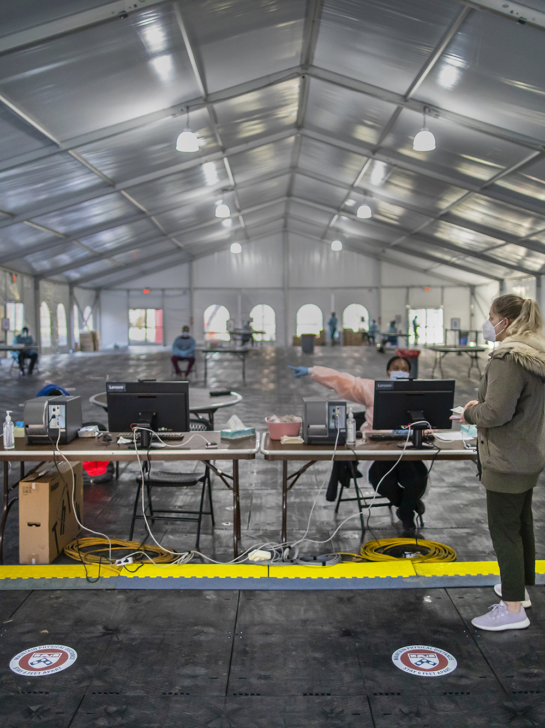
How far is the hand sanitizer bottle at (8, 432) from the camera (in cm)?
364.3
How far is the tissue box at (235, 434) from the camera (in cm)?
380.9
